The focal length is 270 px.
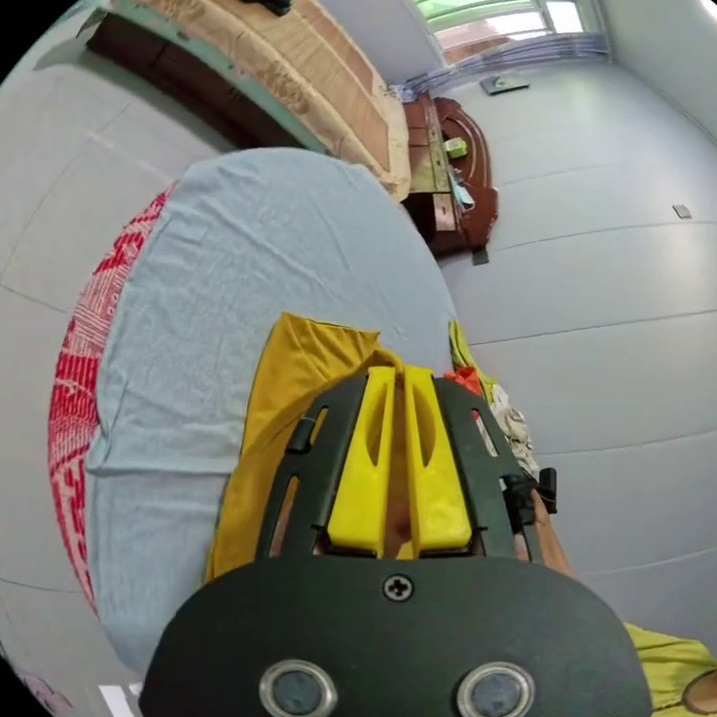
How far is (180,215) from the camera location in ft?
0.86

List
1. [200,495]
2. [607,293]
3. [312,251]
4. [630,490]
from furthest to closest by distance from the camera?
[607,293] > [630,490] > [312,251] > [200,495]

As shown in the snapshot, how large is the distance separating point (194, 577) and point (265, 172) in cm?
54.4

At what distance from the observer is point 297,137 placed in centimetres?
123.7

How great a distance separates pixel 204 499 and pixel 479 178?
238.9cm

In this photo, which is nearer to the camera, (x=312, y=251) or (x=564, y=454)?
(x=312, y=251)

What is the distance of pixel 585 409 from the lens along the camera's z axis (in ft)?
3.44

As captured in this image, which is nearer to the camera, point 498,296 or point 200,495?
point 200,495

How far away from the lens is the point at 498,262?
1529 mm

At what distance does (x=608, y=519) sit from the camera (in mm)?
823

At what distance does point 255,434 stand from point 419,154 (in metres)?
2.37

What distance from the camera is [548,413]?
116.1 centimetres

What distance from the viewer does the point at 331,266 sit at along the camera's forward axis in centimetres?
49.2

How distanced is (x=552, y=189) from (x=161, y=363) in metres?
2.25

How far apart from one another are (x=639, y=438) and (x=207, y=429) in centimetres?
164.1

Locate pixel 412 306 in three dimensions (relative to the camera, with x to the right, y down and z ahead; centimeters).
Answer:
(15.4, -15.3, 78.9)

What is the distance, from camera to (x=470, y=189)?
5.542ft

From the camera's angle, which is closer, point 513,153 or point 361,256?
point 361,256

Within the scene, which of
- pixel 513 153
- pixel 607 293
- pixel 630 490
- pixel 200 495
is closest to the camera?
pixel 200 495

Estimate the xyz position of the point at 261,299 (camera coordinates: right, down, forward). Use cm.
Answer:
(-13.1, -8.0, 35.7)

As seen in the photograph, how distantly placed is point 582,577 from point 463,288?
1839 millimetres

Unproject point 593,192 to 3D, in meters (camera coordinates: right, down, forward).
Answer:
(1.526, -1.178, 1.216)

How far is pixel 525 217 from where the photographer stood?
1483mm
